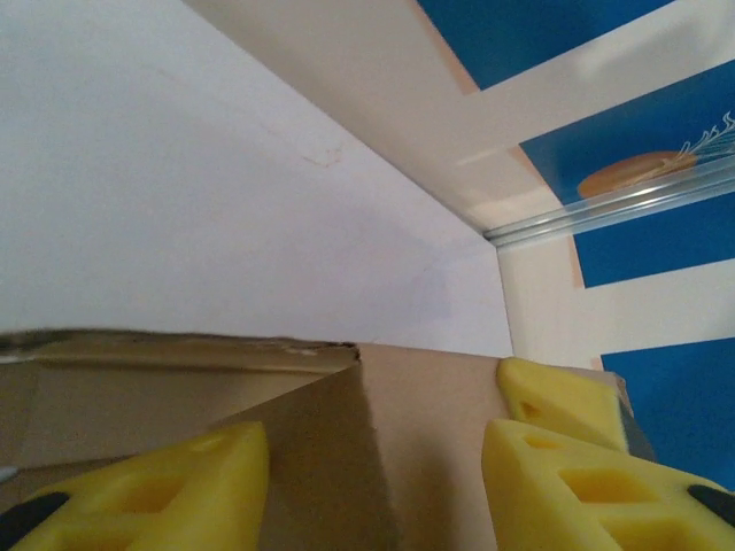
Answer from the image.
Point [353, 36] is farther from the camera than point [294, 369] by 6.2 cm.
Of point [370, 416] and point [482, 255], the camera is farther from point [482, 255].
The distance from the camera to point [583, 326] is 74.1 cm.
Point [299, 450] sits 9.2 cm from the camera.
